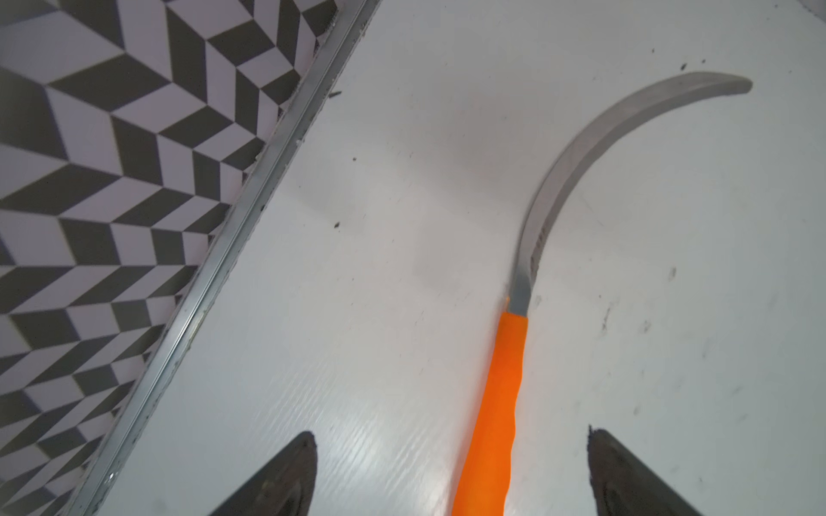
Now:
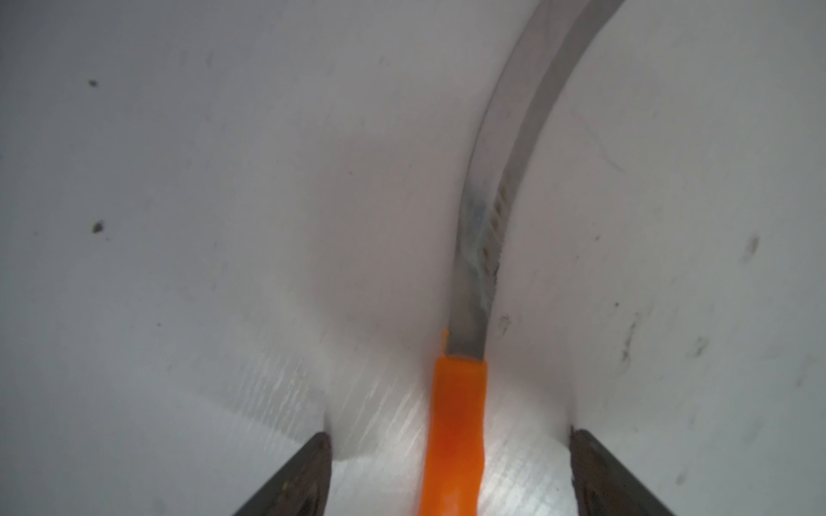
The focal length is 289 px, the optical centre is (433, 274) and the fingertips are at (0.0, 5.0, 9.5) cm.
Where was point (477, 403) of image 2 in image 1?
[521, 339]
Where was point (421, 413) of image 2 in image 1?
[486, 346]
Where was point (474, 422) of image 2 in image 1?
[518, 348]
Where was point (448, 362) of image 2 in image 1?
[506, 315]
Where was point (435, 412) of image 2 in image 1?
[496, 342]
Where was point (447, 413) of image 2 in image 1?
[505, 341]
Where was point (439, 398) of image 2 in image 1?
[499, 334]
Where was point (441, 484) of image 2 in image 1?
[498, 384]
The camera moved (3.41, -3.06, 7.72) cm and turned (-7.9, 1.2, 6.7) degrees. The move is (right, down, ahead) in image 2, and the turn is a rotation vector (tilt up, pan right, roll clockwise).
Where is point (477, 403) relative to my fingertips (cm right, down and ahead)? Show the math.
Match in image 1: (521, 339)
Lens distortion: small
Corrected for the turn = (521, 339) rotated by (7.9, -1.2, -6.7) degrees = (517, 288)
Disparity in y = 288 - 403 = -115 px
Pixels from centre = 288 - 274 = 14 px
Depth = (focal length * move down - pixels from centre * move ahead) / disparity = (289 * (-3.06) - 14 * 7.72) / (-115) = (-884.34 - 108.08) / (-115) = -992.42 / (-115) = 8.6 cm
Right of the camera ~ 1.3 cm
Down from the camera ~ 3.6 cm
From the fingertips = (right, down, depth) - fingertips = (1.3, 3.6, 8.6) - (0.0, 5.0, 9.5) = (1.3, -1.4, -0.9) cm
Would the fingertips close on that exact spot? maybe
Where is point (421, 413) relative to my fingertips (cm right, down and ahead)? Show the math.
Match in image 1: (486, 346)
Lens distortion: small
Corrected for the turn = (486, 346) rotated by (7.9, -1.2, -6.7) degrees = (484, 299)
Disparity in y = 299 - 413 = -114 px
Pixels from centre = 299 - 274 = 25 px
Depth = (focal length * move down - pixels from centre * move ahead) / disparity = (289 * (-3.06) - 25 * 7.72) / (-114) = (-884.34 - 193) / (-114) = -1077.34 / (-114) = 9.5 cm
Right of the camera ~ -0.4 cm
Down from the camera ~ 4.3 cm
From the fingertips = (right, down, depth) - fingertips = (-0.4, 4.3, 9.5) - (0.0, 5.0, 9.5) = (-0.4, -0.7, 0.0) cm
Would the fingertips close on that exact spot? yes
